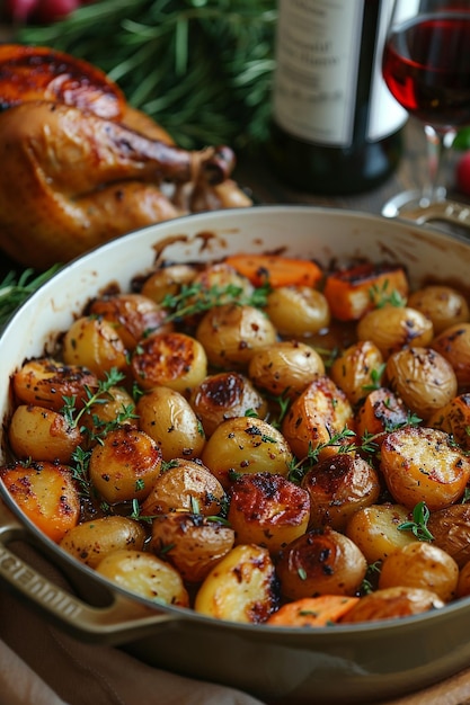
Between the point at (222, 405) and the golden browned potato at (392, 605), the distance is 18.7 centimetres.
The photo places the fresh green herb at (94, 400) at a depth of 83.8 centimetres.
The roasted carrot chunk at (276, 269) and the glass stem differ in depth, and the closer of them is the roasted carrot chunk.
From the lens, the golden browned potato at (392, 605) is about 71.3 centimetres away.
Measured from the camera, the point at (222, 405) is 84.7 centimetres away.
